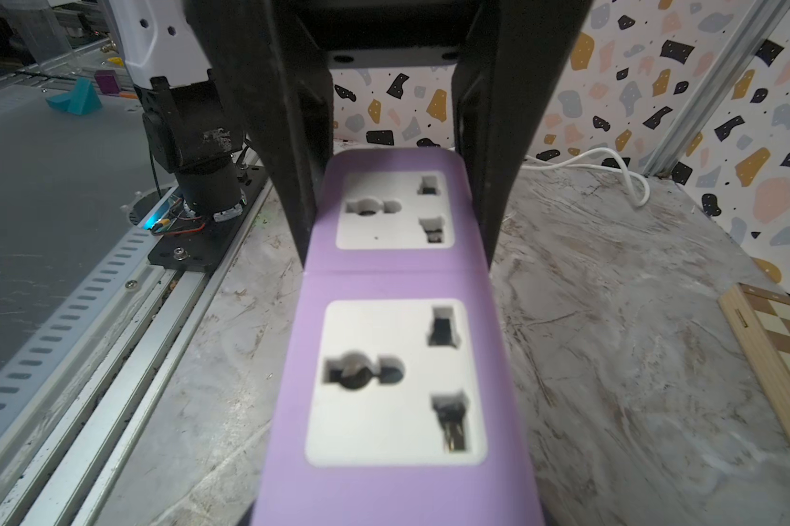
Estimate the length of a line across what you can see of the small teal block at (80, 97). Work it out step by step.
Actual span ≈ 6.5 cm
Opposite edges: (58, 109), (94, 90)
Apparent span = sqrt((94 - 58)^2 + (109 - 90)^2) = 41 px
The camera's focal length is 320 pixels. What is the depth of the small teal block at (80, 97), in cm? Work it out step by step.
Distance = focal length * actual span / apparent span = 320 * 6.5 / 41 = 50.7 cm
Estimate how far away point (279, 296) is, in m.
0.335
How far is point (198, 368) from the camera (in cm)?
27.6
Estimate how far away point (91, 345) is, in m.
0.278
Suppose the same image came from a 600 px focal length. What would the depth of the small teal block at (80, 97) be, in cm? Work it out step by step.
Distance = focal length * actual span / apparent span = 600 * 6.5 / 41 = 95.1 cm
